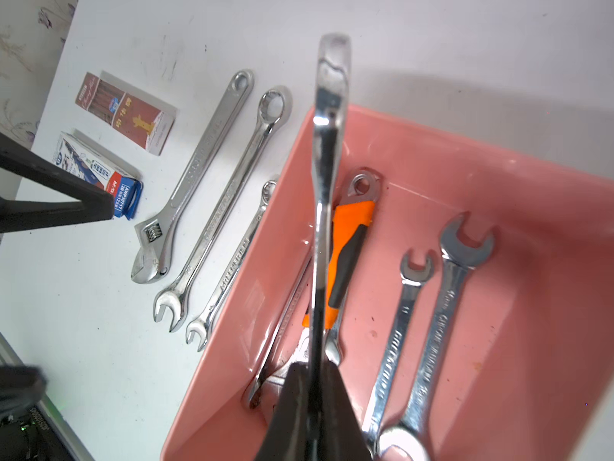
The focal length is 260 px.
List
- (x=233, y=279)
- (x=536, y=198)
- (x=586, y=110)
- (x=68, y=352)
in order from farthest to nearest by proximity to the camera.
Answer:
(x=68, y=352)
(x=233, y=279)
(x=586, y=110)
(x=536, y=198)

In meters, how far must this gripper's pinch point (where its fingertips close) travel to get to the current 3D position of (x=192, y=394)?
0.104

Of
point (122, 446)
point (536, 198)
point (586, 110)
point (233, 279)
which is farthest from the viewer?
point (122, 446)

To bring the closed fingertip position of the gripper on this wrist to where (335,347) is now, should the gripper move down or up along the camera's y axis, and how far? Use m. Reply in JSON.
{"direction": "down", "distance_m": 0.035}

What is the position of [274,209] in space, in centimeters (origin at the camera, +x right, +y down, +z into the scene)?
(-2.0, -1.2, 16.0)

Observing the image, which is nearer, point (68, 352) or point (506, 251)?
point (506, 251)

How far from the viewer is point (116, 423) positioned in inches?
11.62

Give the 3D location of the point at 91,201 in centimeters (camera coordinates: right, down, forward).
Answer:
(-13.0, -1.6, 15.4)

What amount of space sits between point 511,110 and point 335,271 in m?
0.166

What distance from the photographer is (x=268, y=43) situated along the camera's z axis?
0.891ft

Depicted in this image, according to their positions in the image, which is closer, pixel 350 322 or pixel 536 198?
pixel 536 198

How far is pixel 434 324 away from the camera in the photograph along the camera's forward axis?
0.181 meters

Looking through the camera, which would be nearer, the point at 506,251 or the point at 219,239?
the point at 506,251

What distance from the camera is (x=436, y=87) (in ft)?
0.673

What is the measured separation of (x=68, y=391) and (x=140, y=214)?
9.38 inches

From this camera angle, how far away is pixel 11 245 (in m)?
0.429

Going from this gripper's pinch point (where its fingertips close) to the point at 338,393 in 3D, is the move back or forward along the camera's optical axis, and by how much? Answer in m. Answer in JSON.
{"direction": "back", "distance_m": 0.019}

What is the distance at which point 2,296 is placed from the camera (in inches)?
16.65

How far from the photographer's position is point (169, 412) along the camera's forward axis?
0.870 ft

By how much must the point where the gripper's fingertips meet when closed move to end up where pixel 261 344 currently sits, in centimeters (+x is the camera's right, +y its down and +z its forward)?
(-3.7, 3.6, 11.6)

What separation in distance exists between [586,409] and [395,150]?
13.7 centimetres

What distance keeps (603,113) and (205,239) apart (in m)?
0.324

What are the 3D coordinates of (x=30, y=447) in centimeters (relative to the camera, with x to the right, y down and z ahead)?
(-34.7, 25.4, 32.2)

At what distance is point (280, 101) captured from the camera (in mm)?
252

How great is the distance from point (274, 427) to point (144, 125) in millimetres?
357

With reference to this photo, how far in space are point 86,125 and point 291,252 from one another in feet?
1.345

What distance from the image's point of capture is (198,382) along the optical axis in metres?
0.160
